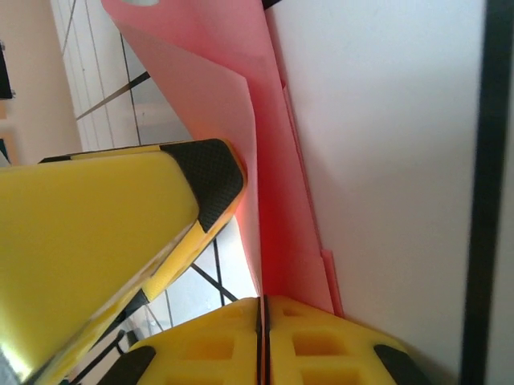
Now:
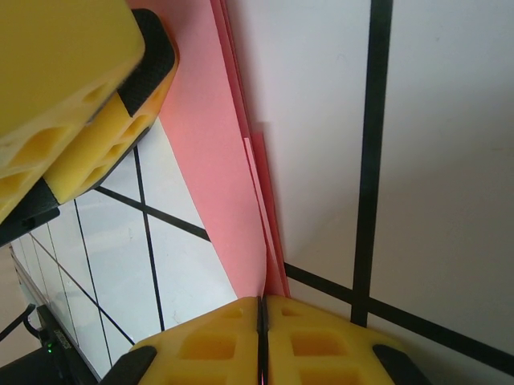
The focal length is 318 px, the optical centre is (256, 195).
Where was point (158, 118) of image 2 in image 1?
[234, 215]
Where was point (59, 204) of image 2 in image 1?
[149, 301]
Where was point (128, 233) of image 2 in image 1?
[205, 303]
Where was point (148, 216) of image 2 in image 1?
[225, 297]
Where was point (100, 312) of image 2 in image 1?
hidden
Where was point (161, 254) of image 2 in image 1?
hidden
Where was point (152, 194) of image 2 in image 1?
[229, 279]
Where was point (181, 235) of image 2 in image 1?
hidden
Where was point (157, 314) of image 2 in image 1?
hidden
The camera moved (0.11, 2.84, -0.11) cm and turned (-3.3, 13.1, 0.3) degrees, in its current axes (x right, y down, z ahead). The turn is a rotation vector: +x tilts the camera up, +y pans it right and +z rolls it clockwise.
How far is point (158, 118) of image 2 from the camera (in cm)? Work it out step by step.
Same point in image 1: (234, 215)
Lens distortion: small
Without the rotation = (234, 215) rotated by (3.3, -13.1, -0.3) degrees = (159, 197)
Shift in y = 197 - 118 = 79 px
Pixels from centre = 197 - 195 = 2 px
Depth = (focal length * move down - pixels from centre * move ahead) / shift = (318 * 2.84 - 2 * (-0.11)) / 79 = (903.12 - (-0.22)) / 79 = 903.34 / 79 = 11.4 cm
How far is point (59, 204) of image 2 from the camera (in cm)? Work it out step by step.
Same point in image 1: (149, 301)
Lens distortion: small
Without the rotation = (149, 301) rotated by (3.3, -13.1, -0.3) degrees = (63, 292)
Shift in y = 292 - 204 = 88 px
Pixels from centre = 292 - 195 = 97 px
Depth = (focal length * move down - pixels from centre * move ahead) / shift = (318 * 2.84 - 97 * (-0.11)) / 88 = (903.12 - (-10.67)) / 88 = 913.79 / 88 = 10.4 cm
